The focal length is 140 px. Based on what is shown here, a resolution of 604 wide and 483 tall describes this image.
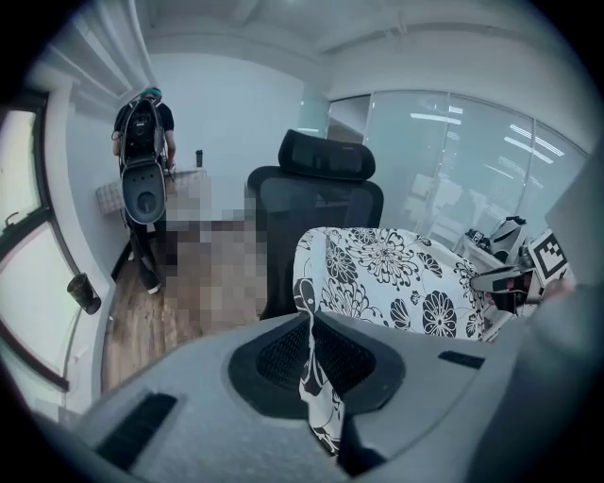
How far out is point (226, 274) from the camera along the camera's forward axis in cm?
123.4

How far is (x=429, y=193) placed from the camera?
1365 millimetres

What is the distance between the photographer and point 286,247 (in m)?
0.447

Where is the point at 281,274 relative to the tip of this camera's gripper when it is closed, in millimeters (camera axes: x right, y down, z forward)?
(-87, 51, 338)

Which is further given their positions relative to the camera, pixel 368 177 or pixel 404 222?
pixel 404 222

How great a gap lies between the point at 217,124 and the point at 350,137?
6.716 feet

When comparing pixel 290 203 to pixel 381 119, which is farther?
pixel 381 119

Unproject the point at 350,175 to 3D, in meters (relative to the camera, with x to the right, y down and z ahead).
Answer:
(0.163, -0.244, 0.489)

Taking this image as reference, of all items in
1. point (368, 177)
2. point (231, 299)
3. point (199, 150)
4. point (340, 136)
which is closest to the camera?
point (368, 177)

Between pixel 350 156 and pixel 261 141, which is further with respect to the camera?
pixel 261 141

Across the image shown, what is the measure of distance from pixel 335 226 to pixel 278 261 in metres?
0.228

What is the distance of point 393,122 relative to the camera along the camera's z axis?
1.420m

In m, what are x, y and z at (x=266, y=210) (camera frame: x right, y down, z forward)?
(-0.120, -0.093, 0.417)

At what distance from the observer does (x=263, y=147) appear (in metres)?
1.798

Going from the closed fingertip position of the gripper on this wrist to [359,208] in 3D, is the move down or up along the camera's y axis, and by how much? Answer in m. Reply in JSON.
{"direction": "up", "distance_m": 0.182}

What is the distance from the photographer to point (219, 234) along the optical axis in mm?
1825

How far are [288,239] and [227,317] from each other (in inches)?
34.29

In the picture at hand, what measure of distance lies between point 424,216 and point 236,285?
7.291 ft

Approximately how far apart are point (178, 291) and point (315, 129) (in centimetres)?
293.1

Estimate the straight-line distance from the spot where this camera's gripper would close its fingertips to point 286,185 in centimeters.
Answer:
40.1

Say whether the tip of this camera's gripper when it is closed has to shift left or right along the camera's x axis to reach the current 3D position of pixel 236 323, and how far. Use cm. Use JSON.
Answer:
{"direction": "left", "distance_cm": 49.8}

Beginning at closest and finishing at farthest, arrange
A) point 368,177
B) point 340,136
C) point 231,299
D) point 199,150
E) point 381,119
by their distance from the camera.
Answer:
point 368,177 < point 231,299 < point 199,150 < point 381,119 < point 340,136

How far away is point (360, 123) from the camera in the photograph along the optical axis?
73.58 inches

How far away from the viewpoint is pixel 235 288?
1122 millimetres

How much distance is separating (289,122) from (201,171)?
1502 millimetres

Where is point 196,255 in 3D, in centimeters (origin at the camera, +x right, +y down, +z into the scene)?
(-123.2, 15.3, 137.6)

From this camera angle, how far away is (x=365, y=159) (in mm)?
468
